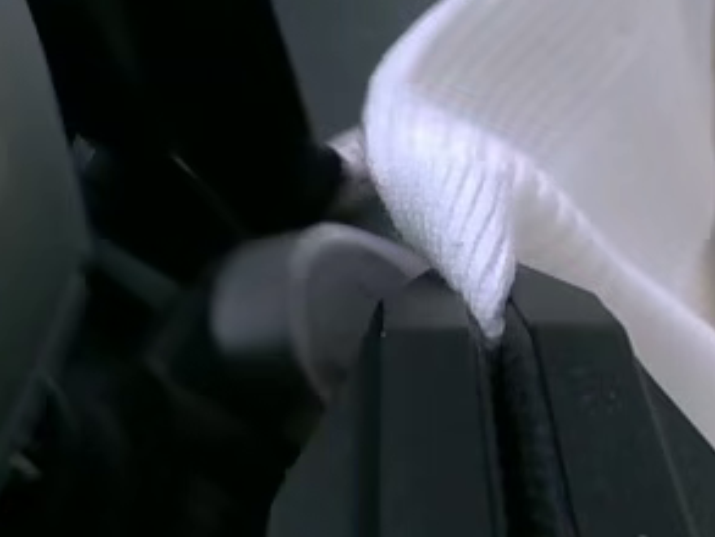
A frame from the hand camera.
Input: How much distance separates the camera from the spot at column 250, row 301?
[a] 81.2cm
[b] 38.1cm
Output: [b] 38.1cm
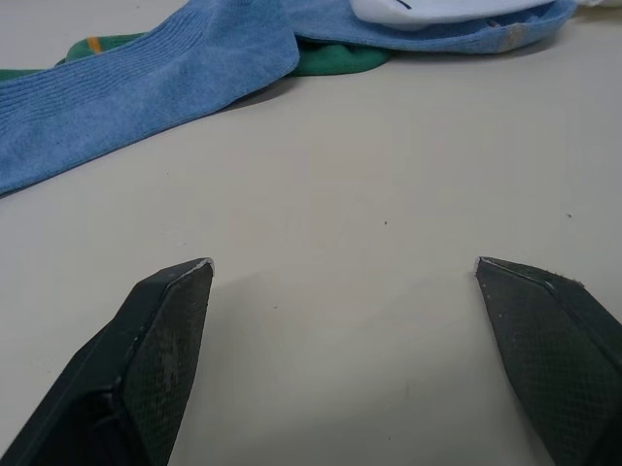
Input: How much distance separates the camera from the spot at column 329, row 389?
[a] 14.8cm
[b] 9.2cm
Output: [b] 9.2cm
